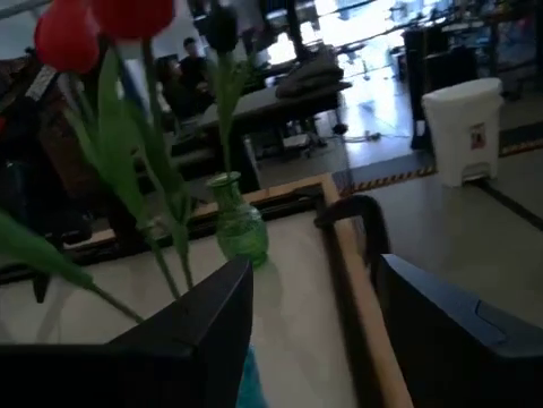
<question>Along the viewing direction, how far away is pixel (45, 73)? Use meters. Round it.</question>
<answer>0.58 meters</answer>
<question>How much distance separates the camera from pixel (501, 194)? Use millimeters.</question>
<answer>2191 millimeters</answer>
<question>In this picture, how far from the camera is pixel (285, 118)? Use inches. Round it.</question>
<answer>41 inches</answer>
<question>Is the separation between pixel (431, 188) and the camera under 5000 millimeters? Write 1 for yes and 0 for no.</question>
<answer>1</answer>
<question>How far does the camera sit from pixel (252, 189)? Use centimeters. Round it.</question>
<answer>111 centimeters</answer>
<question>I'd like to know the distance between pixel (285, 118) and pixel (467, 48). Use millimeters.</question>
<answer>4007 millimeters</answer>
